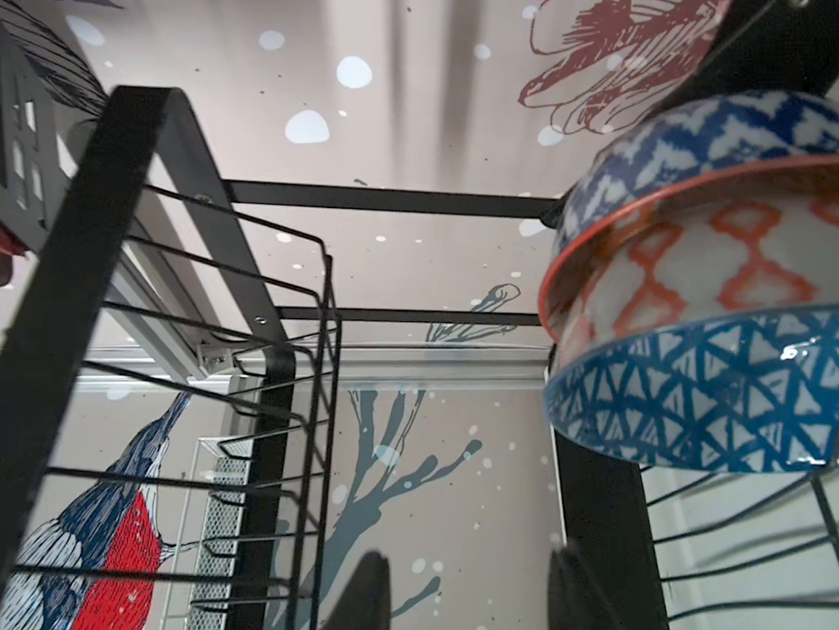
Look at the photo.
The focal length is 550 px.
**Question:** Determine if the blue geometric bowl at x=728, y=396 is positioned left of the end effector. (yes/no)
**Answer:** No.

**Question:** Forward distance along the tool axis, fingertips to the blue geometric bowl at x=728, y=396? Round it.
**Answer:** 4 in.

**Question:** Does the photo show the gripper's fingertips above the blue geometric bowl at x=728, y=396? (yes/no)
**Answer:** No.

